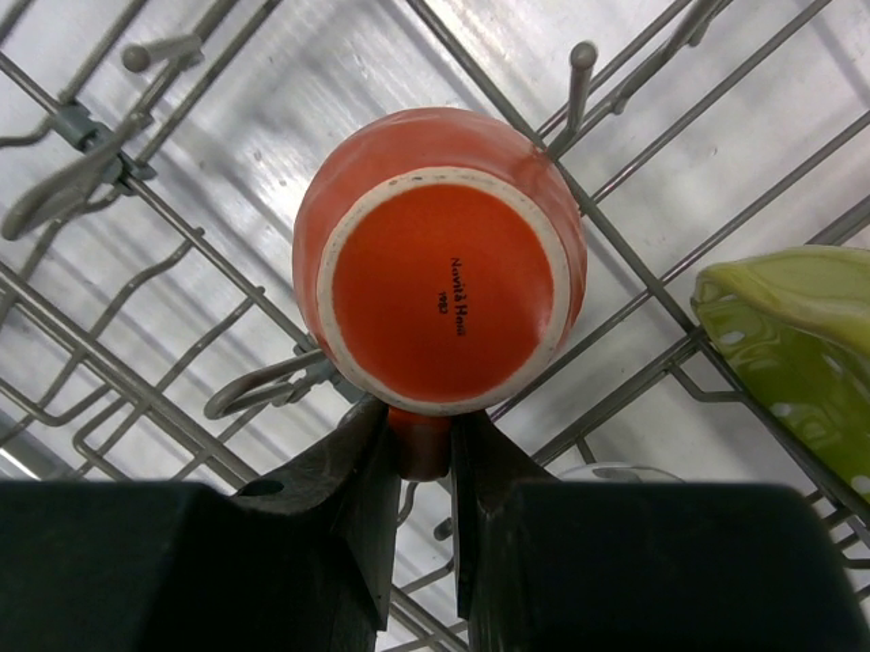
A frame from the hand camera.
Can I get the width of the small orange cup near (439, 250)? 5.0 cm
